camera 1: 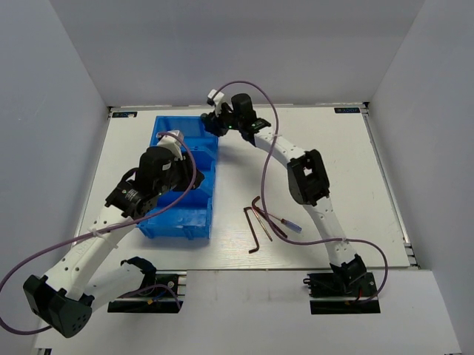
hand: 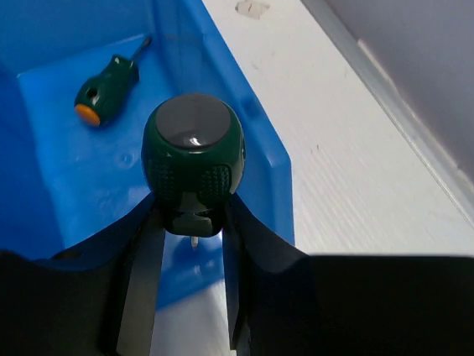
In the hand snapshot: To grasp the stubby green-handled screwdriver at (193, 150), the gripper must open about 35 mm.
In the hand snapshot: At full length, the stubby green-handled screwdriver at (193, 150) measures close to 55 mm.
